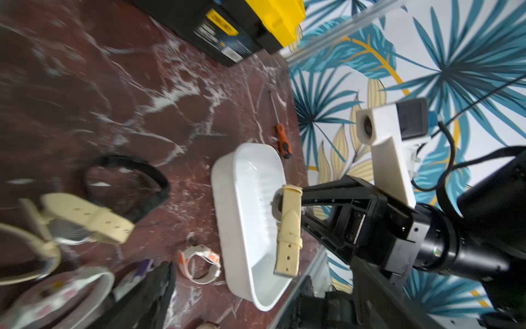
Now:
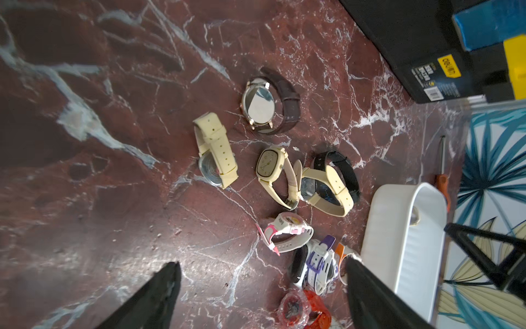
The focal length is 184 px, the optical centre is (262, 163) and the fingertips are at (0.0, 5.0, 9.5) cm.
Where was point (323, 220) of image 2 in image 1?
[144, 240]
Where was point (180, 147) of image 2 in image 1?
out of view
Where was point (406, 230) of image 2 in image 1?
[238, 202]
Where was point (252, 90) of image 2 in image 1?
out of view
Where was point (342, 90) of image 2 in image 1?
[97, 71]
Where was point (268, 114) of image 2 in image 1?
out of view
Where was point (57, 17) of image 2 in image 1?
out of view
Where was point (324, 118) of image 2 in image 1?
[75, 117]
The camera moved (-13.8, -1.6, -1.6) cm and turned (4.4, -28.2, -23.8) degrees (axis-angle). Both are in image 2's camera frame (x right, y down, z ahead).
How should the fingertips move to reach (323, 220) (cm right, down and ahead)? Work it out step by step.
In image 1: (144, 240)
Lens distortion: small
Without the rotation = (144, 240) rotated by (-4.4, 28.2, 23.8) degrees = (225, 212)
Parallax in x = 225 - 323 = -98 px
Pixels from centre = 225 - 262 = -37 px
Depth = (focal length × move right - pixels from centre × move ahead) / parallax = (184 × (-13.8) - (-37) × (-1.6)) / (-98) = (-2539.2 - 59.2) / (-98) = -2598.4 / (-98) = 26.5 cm
Right of the camera ≈ 8.8 cm
Down from the camera ≈ 7.6 cm
From the fingertips = (right, down, depth) - fingertips = (8.8, 7.6, 26.5) - (0.0, 5.0, 9.5) = (8.8, 2.6, 17.0) cm
If I closed now, would that point be between the fingertips? no
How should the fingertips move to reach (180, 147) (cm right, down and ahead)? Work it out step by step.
In image 1: out of view, so can't triangulate
Depth ≈ 16.7 cm
Right of the camera = (x - centre x) × depth / focal length = (180 - 262) × 16.7 / 184 = -7.4 cm
Down from the camera = (y - centre y) × depth / focal length = (147 - 163) × 16.7 / 184 = -1.5 cm
From the fingertips = (right, down, depth) - fingertips = (-7.4, -1.5, 16.7) - (0.0, 5.0, 9.5) = (-7.4, -6.5, 7.2) cm
If I closed now, would that point be between the fingertips? no
